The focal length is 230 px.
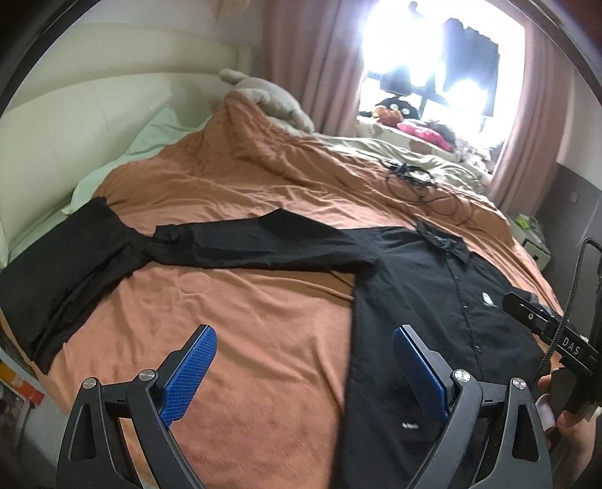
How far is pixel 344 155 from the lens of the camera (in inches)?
32.08

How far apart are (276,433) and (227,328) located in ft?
0.465

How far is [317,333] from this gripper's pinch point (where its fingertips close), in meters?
0.167

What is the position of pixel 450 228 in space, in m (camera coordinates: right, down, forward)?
(0.507, -0.113, 0.666)

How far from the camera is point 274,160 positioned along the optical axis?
69.6 cm

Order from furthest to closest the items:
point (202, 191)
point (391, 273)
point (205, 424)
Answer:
point (202, 191) > point (391, 273) > point (205, 424)

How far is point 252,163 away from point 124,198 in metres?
0.420

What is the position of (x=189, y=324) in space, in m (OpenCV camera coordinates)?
(-0.144, 0.080, 0.264)

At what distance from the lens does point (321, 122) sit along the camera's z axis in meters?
1.339

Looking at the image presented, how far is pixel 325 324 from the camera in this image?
0.300 meters

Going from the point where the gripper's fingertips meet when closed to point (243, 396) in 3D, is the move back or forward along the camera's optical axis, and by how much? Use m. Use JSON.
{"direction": "forward", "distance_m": 0.077}

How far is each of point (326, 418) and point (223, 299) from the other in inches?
7.94

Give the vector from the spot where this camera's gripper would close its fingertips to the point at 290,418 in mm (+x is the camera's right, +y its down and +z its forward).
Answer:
(-11, 125, 66)

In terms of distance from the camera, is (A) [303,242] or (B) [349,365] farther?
(A) [303,242]

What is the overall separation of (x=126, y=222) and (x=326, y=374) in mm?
502

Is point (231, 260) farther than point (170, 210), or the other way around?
point (170, 210)

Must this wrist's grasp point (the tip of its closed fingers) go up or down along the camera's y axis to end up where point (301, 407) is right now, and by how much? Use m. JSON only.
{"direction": "down", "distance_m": 0.118}

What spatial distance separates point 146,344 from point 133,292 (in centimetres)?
9.7

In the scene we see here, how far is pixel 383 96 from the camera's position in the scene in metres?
1.673

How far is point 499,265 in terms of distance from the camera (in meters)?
0.555

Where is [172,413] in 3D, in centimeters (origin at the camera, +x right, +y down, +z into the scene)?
(-4.8, 5.6, 6.2)

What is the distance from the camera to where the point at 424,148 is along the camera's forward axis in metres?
1.323

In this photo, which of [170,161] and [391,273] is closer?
[391,273]

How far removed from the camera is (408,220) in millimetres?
643

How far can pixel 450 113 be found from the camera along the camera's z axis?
5.515 ft

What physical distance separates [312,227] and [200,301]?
0.821 ft

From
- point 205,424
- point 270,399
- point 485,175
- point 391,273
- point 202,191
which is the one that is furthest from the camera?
point 485,175
